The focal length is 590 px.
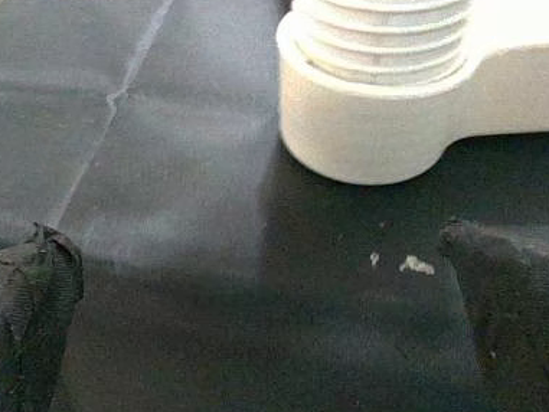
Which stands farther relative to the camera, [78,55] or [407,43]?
[78,55]

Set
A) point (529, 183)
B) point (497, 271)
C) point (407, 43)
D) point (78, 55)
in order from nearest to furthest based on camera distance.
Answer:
point (497, 271) → point (407, 43) → point (529, 183) → point (78, 55)

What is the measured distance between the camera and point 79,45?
0.259m

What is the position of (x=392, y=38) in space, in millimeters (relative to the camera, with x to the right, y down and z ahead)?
(31, -45, 158)

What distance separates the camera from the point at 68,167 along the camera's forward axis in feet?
0.671

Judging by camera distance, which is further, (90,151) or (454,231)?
(90,151)

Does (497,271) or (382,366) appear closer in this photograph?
(497,271)

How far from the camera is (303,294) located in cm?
17.5

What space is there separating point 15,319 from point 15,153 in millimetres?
155

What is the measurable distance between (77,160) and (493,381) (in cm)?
16.2

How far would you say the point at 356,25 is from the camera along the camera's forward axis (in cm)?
15.7

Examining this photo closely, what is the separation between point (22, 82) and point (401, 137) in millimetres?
159

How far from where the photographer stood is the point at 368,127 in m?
0.179

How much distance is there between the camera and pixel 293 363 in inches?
6.86

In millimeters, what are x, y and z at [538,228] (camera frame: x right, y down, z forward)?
(83, 7, 191)

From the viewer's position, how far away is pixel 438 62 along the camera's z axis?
166mm

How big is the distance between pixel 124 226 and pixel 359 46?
0.092 m

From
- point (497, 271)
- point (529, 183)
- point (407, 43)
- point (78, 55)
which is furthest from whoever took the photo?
point (78, 55)

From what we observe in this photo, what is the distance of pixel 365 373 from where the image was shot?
0.169 m

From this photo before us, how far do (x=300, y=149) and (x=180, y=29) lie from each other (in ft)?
0.357

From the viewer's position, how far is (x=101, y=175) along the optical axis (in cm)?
20.3

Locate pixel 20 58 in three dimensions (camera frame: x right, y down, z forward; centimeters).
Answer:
(-11.3, -6.6, 25.0)

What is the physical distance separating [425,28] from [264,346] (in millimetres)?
100
